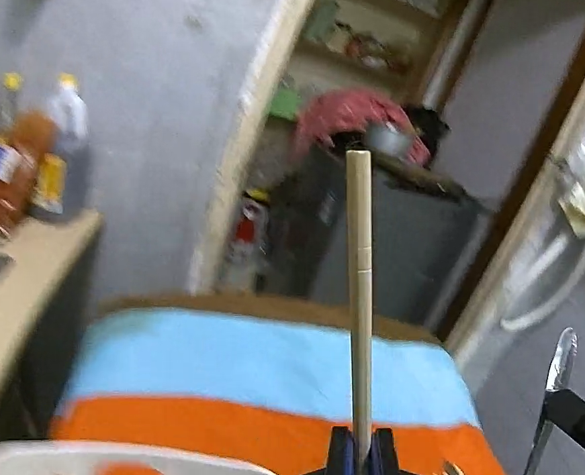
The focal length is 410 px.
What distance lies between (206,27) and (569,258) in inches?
37.18

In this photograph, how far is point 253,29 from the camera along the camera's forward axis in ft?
2.208

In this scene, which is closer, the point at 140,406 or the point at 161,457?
the point at 161,457

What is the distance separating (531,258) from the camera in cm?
92.5

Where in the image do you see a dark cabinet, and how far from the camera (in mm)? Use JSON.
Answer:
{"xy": [400, 243], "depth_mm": 1302}

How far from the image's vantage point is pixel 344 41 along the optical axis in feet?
6.238

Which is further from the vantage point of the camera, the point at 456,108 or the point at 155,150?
the point at 456,108

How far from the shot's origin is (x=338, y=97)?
1.818m

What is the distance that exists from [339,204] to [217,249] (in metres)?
0.512

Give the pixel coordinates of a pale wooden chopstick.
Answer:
(358, 284)

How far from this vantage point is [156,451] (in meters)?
0.209

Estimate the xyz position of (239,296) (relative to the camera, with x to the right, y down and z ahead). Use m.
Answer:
(-0.076, 0.083, 0.585)

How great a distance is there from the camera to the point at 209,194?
0.788 m

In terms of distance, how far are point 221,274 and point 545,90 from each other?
150.2 centimetres

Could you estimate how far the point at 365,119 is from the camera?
173.3cm

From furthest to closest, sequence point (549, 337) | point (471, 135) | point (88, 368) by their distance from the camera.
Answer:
point (471, 135), point (549, 337), point (88, 368)

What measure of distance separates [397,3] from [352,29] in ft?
0.866

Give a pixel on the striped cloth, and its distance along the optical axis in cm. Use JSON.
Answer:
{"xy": [246, 364], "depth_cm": 45.8}

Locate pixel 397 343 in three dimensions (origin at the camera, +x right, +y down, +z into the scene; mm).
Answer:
(157, 158, 589)

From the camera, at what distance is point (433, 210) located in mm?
1284
